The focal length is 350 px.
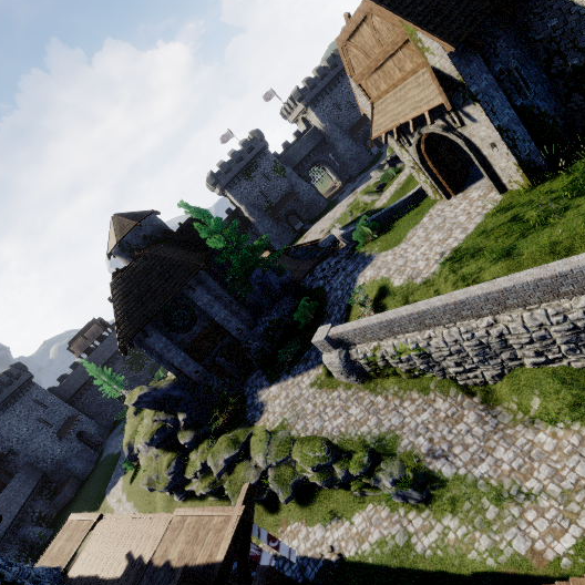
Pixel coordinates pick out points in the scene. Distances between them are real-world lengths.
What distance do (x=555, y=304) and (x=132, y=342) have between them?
21673 millimetres

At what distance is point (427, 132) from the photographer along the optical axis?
577 inches

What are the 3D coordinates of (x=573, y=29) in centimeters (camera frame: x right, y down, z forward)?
(899, -843, 1070)

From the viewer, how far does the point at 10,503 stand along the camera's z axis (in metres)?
42.2

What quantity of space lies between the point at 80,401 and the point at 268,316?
2104 inches

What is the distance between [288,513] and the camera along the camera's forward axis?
55.9 feet

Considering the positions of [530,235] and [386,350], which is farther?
[386,350]

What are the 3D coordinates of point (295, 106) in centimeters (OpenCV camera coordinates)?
(55, -3224, 6012)

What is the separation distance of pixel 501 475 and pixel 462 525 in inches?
78.2

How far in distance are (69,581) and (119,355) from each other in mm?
50863

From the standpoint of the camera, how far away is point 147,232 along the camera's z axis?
108 feet

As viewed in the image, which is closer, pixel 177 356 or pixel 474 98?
pixel 474 98

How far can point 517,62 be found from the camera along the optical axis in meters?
12.0

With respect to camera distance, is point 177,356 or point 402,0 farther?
point 177,356

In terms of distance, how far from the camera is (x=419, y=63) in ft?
40.6

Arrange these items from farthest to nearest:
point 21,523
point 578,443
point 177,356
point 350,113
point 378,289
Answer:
point 350,113
point 21,523
point 177,356
point 378,289
point 578,443

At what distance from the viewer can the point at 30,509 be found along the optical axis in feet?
144

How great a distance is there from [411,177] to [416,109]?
58.3ft

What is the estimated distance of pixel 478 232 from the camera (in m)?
13.7

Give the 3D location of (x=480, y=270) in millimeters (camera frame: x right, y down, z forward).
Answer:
(6701, -795, 12371)

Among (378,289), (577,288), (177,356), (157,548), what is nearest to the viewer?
(577,288)

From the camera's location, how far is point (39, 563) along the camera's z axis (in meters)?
18.9

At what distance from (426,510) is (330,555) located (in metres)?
4.28
